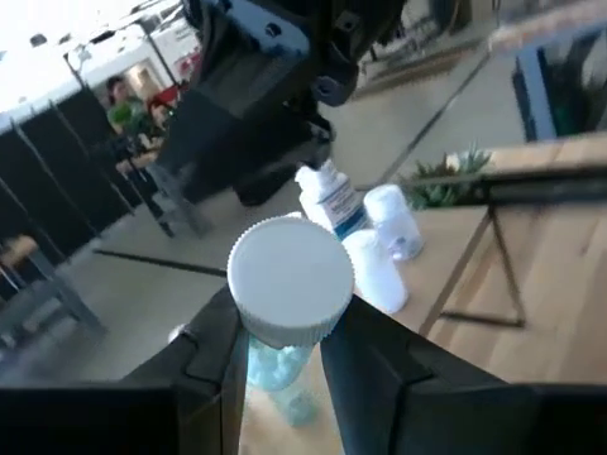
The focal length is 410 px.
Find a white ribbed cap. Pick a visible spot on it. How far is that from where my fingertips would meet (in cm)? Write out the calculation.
Where the fingertips would meet: pixel (291, 303), depth ≈ 11.0 cm
White ribbed cap: pixel (291, 272), depth ≈ 8.4 cm
Forward = object depth - fingertip depth = 8.4 - 11.0 = -2.6 cm
Right of the fingertips ≈ -0.2 cm
Down from the fingertips ≈ -1.1 cm
Total distance = √(forward² + right² + down²) = √((-2.6)² + (-0.2)² + (-1.1)²) = 2.8 cm
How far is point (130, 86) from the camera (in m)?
3.911
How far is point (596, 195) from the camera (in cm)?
51.1
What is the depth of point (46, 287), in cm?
295.2
